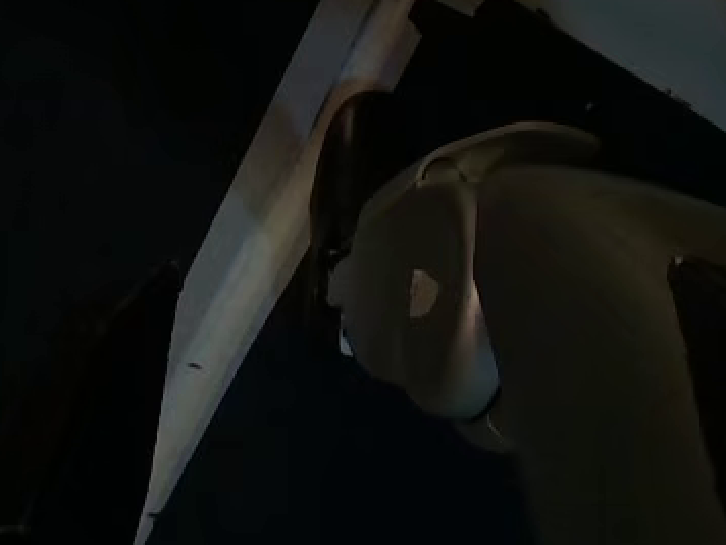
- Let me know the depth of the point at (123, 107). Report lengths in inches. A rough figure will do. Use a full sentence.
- From the viewpoint of this photo, the point at (123, 107) is 19 inches away.
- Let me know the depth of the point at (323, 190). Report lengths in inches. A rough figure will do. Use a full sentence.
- From the viewpoint of this photo, the point at (323, 190) is 21 inches away.
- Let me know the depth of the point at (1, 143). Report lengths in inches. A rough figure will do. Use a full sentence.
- From the viewpoint of this photo, the point at (1, 143) is 19 inches away.
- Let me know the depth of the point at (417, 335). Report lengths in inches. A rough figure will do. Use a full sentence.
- From the viewpoint of this photo, the point at (417, 335) is 10 inches away.
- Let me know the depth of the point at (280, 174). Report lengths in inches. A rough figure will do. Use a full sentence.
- From the viewpoint of this photo, the point at (280, 174) is 20 inches away.
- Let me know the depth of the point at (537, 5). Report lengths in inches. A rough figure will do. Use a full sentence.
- From the viewpoint of this photo, the point at (537, 5) is 21 inches away.
